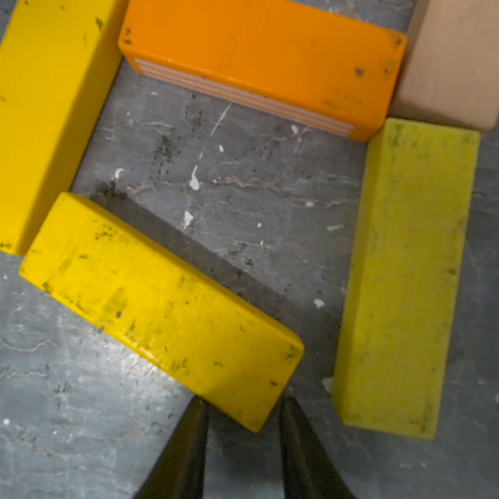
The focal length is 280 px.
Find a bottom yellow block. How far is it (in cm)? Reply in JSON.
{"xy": [160, 302], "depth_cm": 8.4}
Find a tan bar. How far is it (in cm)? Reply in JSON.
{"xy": [462, 56], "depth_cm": 8.5}
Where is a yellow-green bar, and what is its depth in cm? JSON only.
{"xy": [406, 277], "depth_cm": 8.5}
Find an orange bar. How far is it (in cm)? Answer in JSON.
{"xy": [260, 60], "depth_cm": 8.7}
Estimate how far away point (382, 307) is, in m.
0.09
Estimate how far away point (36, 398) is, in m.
0.10
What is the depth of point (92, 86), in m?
0.09
